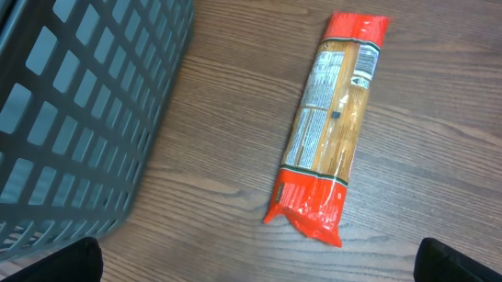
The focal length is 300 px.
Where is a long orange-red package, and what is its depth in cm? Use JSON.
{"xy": [308, 197], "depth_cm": 32.5}
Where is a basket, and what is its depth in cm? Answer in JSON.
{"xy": [71, 49], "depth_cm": 18.2}
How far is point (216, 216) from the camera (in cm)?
36.2
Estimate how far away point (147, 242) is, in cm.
35.9
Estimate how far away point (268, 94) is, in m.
0.402
